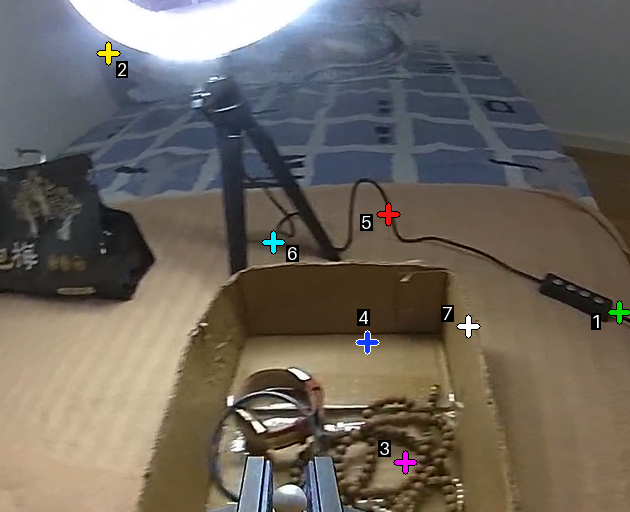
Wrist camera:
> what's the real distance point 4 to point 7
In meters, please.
Going straight from point 4 to point 7 covers 0.093 m.
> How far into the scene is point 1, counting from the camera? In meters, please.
The range from the camera to point 1 is 0.385 m.
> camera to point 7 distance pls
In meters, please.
The distance from the camera to point 7 comes out to 0.300 m.
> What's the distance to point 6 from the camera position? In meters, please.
The depth at point 6 is 0.517 m.
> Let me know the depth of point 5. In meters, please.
Point 5 sits 0.542 m from the camera.
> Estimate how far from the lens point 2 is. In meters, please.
Measured from the camera, point 2 is 1.104 m away.
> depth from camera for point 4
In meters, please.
The range from the camera to point 4 is 0.370 m.
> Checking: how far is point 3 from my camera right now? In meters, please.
The depth at point 3 is 0.279 m.
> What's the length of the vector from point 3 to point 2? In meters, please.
In the real scene, point 3 and point 2 are separated by 1.198 m, point to point.
